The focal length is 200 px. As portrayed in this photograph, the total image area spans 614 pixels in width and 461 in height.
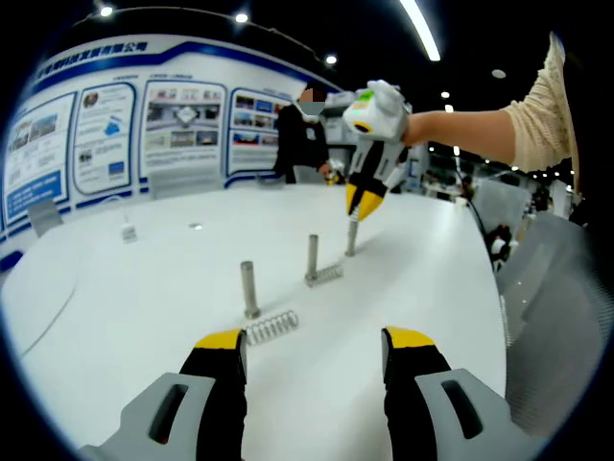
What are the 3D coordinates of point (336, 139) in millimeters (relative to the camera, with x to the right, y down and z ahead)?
(356, -1323, 2587)

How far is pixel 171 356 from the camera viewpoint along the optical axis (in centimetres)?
11.6

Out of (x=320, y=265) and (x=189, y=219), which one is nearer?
(x=320, y=265)

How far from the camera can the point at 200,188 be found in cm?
94.9

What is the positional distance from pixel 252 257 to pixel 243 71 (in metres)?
2.556

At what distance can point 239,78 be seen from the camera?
5.752ft

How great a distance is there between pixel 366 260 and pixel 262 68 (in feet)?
9.081

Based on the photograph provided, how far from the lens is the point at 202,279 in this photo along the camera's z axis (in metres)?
0.233

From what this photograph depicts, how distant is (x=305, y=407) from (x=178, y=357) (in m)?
0.107

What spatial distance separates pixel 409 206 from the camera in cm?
85.6

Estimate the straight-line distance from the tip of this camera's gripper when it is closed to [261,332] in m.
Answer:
0.072

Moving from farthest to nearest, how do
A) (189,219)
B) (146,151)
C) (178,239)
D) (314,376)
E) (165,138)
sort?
(165,138)
(146,151)
(189,219)
(178,239)
(314,376)

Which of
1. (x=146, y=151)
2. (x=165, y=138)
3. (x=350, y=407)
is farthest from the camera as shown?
(x=165, y=138)

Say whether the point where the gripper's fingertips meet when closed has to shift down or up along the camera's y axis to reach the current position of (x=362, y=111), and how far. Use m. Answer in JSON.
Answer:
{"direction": "up", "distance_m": 0.215}

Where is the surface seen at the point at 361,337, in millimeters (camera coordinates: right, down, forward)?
(46, 92, 164)

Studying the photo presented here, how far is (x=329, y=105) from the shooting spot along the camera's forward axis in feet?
8.026

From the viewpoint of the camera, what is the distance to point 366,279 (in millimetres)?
259

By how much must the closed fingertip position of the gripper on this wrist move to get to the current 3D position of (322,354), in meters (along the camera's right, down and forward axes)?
(0.006, 0.038, 0.029)

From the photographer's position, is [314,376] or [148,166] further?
[148,166]

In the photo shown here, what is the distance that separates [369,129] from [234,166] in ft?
7.307

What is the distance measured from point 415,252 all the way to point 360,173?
0.620 feet

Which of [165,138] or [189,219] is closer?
[189,219]

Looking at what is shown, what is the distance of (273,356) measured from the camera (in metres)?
0.140

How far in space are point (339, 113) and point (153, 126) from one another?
7.924 ft

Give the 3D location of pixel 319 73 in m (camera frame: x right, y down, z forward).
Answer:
(0.155, -2.655, 2.568)

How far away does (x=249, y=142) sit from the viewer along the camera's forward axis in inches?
86.11

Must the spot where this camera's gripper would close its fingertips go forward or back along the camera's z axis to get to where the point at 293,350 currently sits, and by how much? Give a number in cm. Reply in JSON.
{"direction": "forward", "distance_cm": 3.3}
